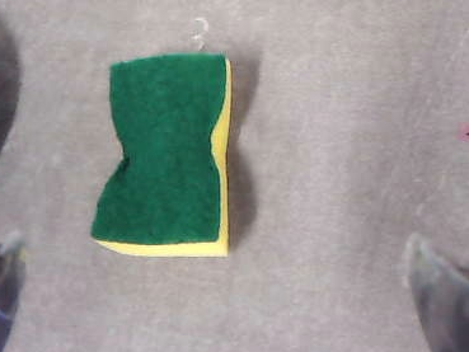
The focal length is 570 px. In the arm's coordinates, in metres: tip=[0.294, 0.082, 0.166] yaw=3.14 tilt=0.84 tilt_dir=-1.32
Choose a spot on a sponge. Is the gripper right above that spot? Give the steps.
Sponge: pixel (164, 198)
Going straight down, the gripper lands at: (303, 332)
Gap right in the image ≈ -0.059 m
Gap up in the image ≈ 0.058 m
Image right, in the arm's axes = (cos(yaw), sin(yaw)) = (cos(3.14), sin(3.14)) = (-1.000, 0.002)
Image up, in the arm's axes = (-sin(yaw), cos(yaw)) = (-0.002, -1.000)
Move = gap right × image right + gap up × image up = -0.059 × (-1.000, 0.002) + 0.058 × (-0.002, -1.000) = (0.059, -0.058) m
New position = tip + move = (0.294, 0.082) + (0.059, -0.058) = (0.353, 0.024) m
Distance to move = √(0.059² + (-0.058)²) = 0.083 m
Lined up (within 0.02 m)? 0.083 ≥ 0.02, so no
